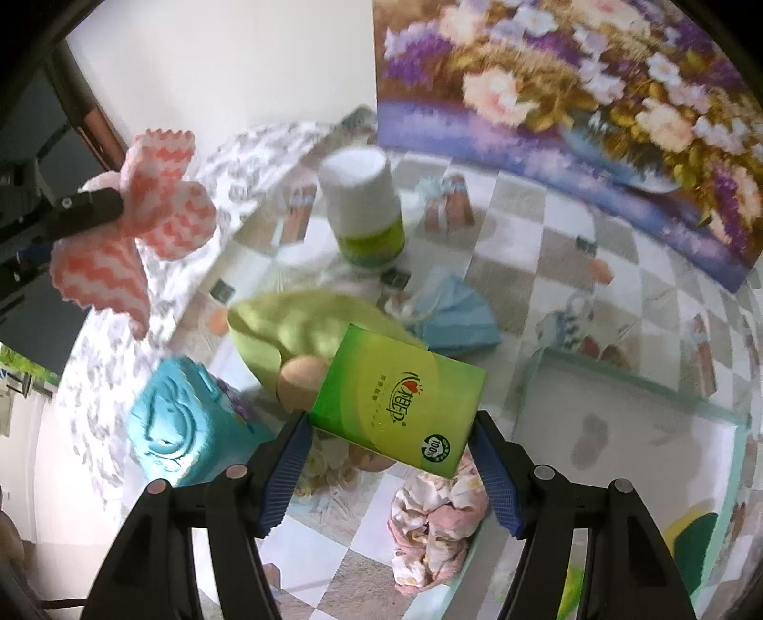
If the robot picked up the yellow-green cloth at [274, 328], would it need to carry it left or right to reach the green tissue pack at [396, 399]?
right
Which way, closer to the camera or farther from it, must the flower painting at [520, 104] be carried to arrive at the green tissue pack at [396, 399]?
closer
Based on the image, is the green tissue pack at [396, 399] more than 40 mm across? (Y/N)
Y
